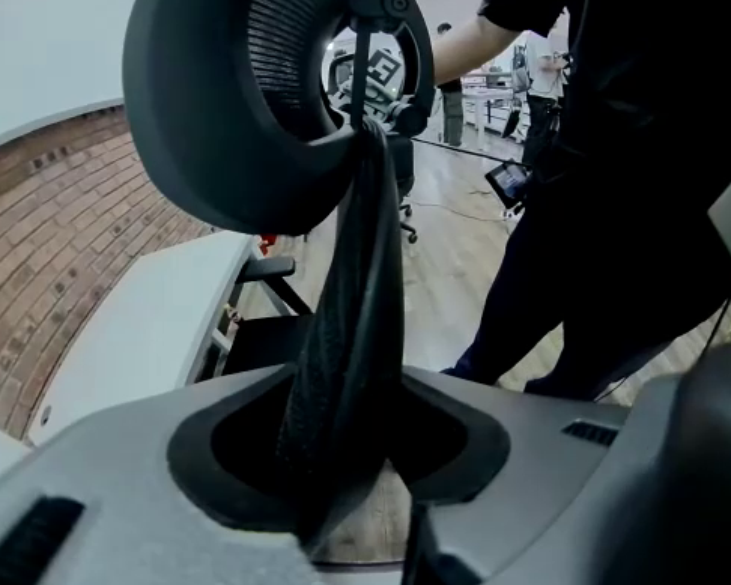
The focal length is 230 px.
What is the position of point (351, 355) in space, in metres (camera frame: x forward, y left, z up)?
(0.085, 0.005, -0.024)

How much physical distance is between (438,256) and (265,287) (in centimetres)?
110.9

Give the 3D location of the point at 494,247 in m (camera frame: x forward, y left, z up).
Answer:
(1.431, -0.873, 0.279)

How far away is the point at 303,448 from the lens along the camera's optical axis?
0.083 metres

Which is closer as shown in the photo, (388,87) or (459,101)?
(388,87)

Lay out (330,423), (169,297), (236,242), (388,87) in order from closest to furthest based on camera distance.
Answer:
(330,423) → (388,87) → (169,297) → (236,242)

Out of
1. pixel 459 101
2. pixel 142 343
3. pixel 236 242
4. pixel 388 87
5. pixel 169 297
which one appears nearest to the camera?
pixel 388 87

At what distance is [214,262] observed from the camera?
56.5 centimetres

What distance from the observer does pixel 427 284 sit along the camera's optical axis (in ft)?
4.438

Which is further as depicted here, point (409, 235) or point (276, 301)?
point (409, 235)

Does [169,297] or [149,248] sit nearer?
[169,297]

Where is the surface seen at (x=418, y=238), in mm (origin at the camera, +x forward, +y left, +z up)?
(1636, -400, 392)

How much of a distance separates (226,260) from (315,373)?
60.6 cm

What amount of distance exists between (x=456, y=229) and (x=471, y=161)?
1.434m

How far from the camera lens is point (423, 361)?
1.073 meters

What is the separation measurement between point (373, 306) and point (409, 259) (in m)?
1.473

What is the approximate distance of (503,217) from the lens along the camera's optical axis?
1.606 metres

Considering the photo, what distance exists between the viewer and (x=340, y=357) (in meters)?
0.085

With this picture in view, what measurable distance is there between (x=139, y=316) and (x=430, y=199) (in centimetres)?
215.3

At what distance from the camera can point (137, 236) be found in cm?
72.9

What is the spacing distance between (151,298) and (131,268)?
388mm

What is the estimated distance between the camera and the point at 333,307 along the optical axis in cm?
8.8

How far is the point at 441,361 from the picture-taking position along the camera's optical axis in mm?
1057
